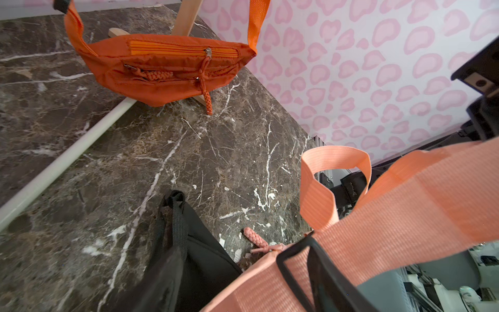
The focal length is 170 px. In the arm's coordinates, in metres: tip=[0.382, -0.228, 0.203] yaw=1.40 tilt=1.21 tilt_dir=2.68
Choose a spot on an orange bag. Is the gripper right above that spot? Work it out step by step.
Orange bag: at (160, 69)
Where the gripper would land: (150, 277)
Error right in the picture ~ -0.082 m, ignoring height (the point only appears right of the landing spot because of the viewpoint)
Error up in the picture ~ 0.270 m
Picture right, in the arm's axes = (cos(yaw), sin(yaw)) = (cos(1.40), sin(1.40)) = (0.170, 0.985)
Picture up, in the arm's axes = (-sin(yaw), cos(yaw)) = (-0.985, 0.170)
Move = error right * picture right + error up * picture up = -0.082 * (0.170, 0.985) + 0.270 * (-0.985, 0.170) = (-0.280, -0.035) m
Target = tip + move = (0.382, -0.228) + (-0.280, -0.035) = (0.102, -0.263) m
Length of the move = sqrt((-0.280)**2 + (-0.035)**2) = 0.282 m
Lined up (within 0.02 m)? 0.282 >= 0.02, so no
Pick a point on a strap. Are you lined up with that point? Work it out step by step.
Strap: at (255, 27)
Where the gripper would land: (150, 277)
Error right in the picture ~ 0.035 m
Error up in the picture ~ 0.371 m
Picture right, in the arm's axes = (cos(yaw), sin(yaw)) = (cos(1.40), sin(1.40)) = (0.170, 0.985)
Picture up, in the arm's axes = (-sin(yaw), cos(yaw)) = (-0.985, 0.170)
Move = error right * picture right + error up * picture up = 0.035 * (0.170, 0.985) + 0.371 * (-0.985, 0.170) = (-0.359, 0.098) m
Target = tip + move = (0.382, -0.228) + (-0.359, 0.098) = (0.023, -0.130) m
Length of the move = sqrt((-0.359)**2 + 0.098**2) = 0.372 m
Lined up (within 0.02 m)? 0.372 >= 0.02, so no
